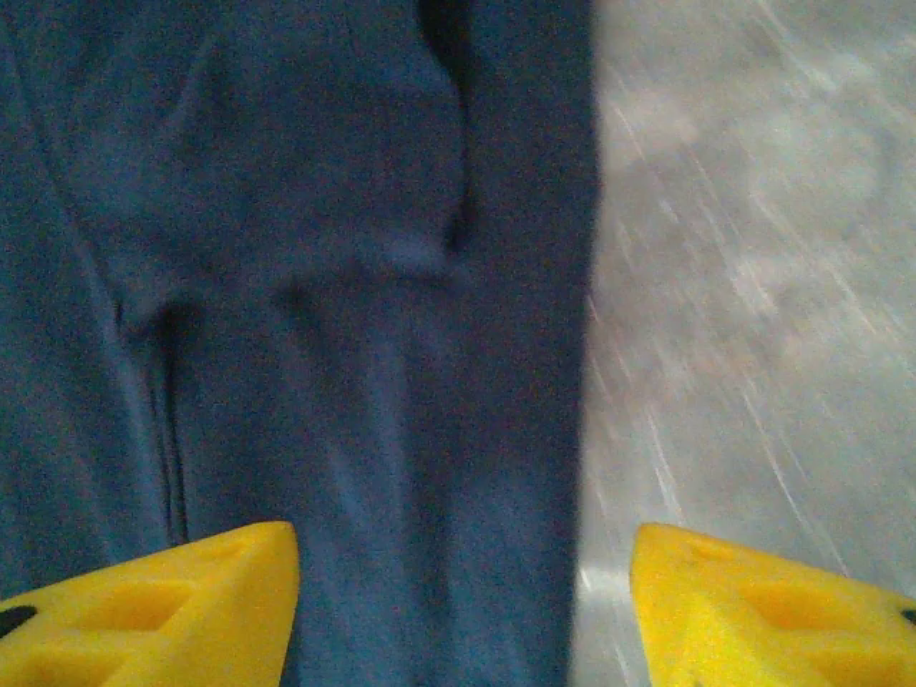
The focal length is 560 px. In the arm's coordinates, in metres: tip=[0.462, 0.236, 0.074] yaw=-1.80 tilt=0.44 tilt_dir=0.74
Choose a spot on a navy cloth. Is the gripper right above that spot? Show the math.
Navy cloth: pixel (286, 286)
Spot straight below the gripper: (539, 438)
Gap right in the image ≈ -0.071 m
Gap up in the image ≈ 0.036 m
Image right, in the arm's axes = (cos(yaw), sin(yaw)) = (cos(-1.80), sin(-1.80)) = (-0.227, -0.974)
Image up, in the arm's axes = (-sin(yaw), cos(yaw)) = (0.974, -0.227)
Move = gap right × image right + gap up × image up = -0.071 × (-0.227, -0.974) + 0.036 × (0.974, -0.227) = (0.051, 0.061) m
Target = tip + move = (0.462, 0.236) + (0.051, 0.061) = (0.513, 0.297) m
Length of the move = √(0.051² + 0.061²) = 0.080 m
Lined up (within 0.02 m)? 0.080 ≥ 0.02, so no
